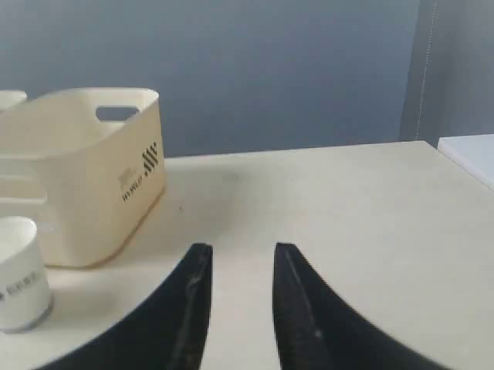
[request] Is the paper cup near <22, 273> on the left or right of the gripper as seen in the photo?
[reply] Left.
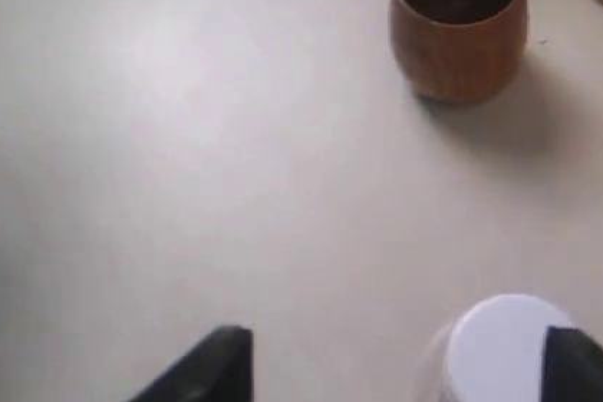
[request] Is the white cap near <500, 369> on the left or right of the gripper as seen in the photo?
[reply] Right.
